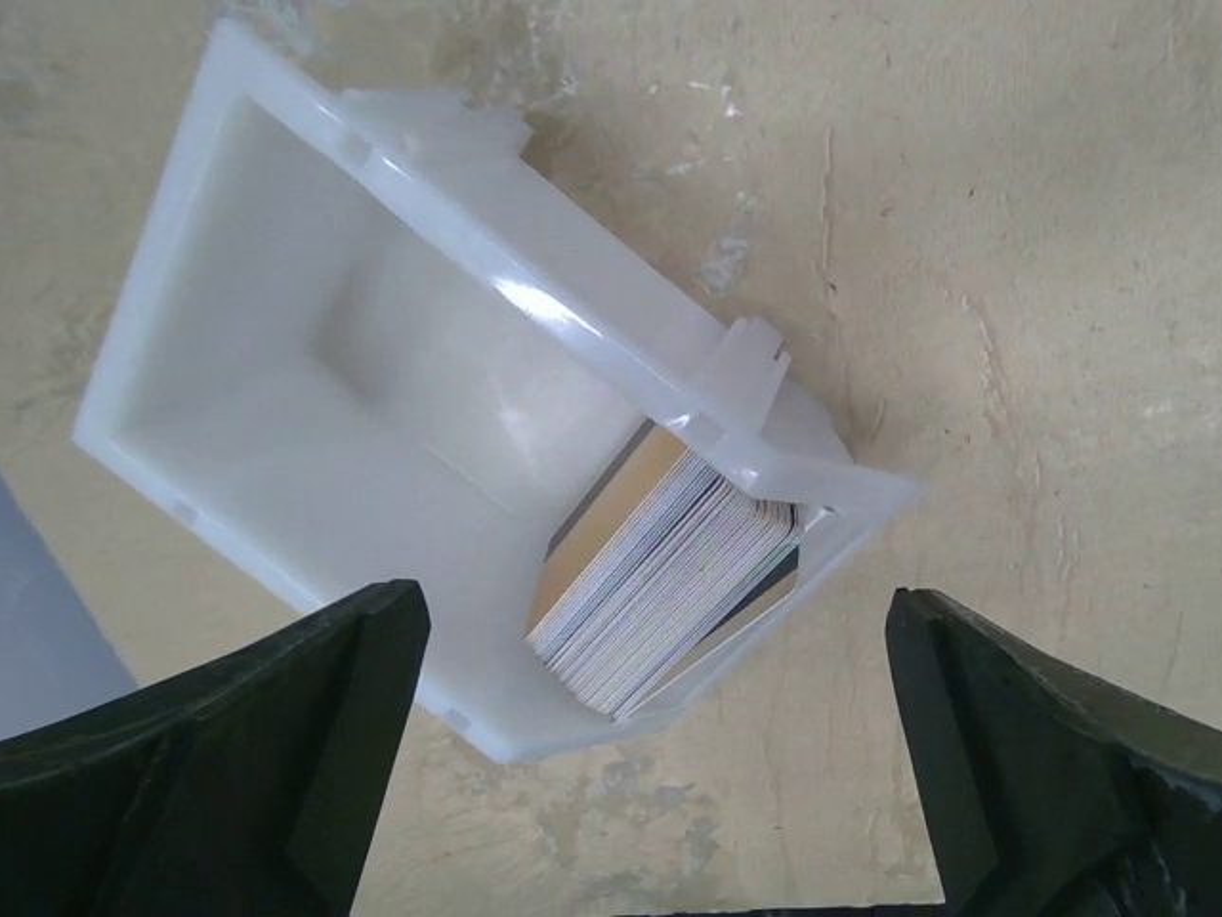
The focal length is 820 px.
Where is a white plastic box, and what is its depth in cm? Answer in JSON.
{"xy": [396, 352], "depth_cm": 27.0}
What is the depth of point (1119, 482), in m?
0.23
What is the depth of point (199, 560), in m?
0.33
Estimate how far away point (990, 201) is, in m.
0.21
